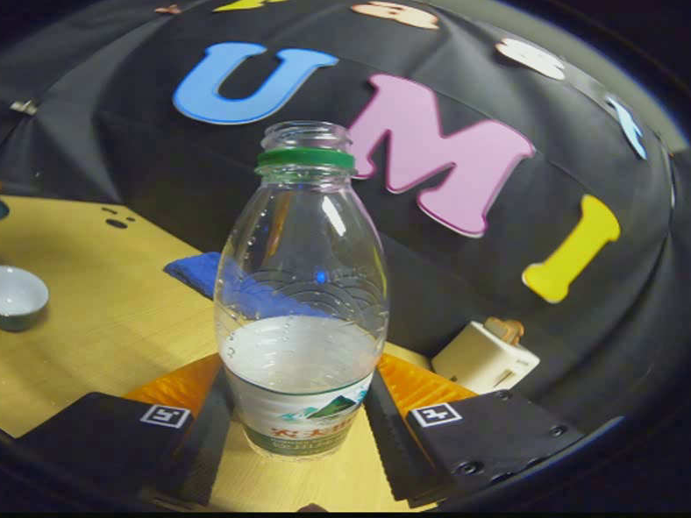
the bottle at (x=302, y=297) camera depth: 8.9 cm
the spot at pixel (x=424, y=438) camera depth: 6.7 cm
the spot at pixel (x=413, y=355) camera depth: 64.3 cm
